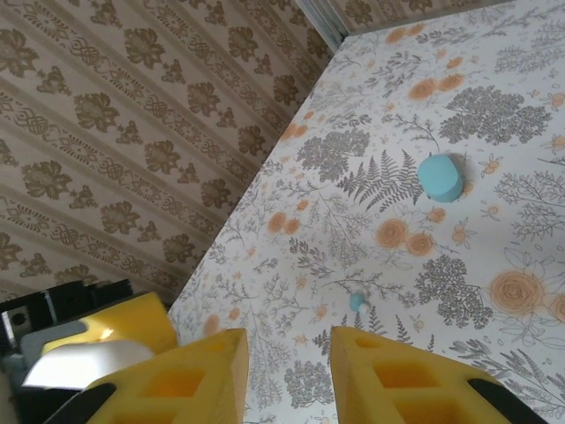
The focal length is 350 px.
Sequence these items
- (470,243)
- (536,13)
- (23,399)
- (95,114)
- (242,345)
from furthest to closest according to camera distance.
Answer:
1. (95,114)
2. (536,13)
3. (470,243)
4. (23,399)
5. (242,345)

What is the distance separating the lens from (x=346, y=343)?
0.259 feet

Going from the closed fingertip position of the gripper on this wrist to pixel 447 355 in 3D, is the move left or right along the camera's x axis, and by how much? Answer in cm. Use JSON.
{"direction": "right", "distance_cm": 15.0}

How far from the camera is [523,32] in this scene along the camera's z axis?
44.5 centimetres

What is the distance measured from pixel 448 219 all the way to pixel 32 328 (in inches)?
14.95

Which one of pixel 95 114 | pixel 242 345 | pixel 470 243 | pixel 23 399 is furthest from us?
pixel 95 114

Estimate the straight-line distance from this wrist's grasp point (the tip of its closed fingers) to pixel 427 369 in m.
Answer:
0.037

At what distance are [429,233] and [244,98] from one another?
0.501 meters

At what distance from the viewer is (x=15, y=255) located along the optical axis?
22.60 inches

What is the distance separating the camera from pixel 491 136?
1.310 ft

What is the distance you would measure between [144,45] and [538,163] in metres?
0.620

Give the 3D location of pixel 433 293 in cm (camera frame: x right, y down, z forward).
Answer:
(15.3, 8.5, 35.5)

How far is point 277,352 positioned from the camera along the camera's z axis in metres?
0.450

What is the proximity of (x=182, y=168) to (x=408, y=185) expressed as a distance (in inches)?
17.70

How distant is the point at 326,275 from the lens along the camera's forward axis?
1.510 feet

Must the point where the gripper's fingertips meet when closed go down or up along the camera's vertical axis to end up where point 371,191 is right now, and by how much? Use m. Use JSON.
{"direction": "up", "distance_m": 0.064}

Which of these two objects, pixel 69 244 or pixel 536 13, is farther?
pixel 69 244

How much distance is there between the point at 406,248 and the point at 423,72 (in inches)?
11.71

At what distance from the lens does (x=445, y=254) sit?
366 mm

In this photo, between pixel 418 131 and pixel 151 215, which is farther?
pixel 151 215

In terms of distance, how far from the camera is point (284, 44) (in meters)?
0.754

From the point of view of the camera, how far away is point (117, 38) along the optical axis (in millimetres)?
580

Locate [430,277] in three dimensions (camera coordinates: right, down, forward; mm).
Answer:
(155, 70, 365)

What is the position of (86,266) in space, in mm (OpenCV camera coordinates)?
(-371, 102, 641)

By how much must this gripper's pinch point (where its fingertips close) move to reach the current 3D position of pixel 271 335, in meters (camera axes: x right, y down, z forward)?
(-0.020, 0.133, 0.377)

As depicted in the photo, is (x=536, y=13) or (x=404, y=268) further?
(x=536, y=13)
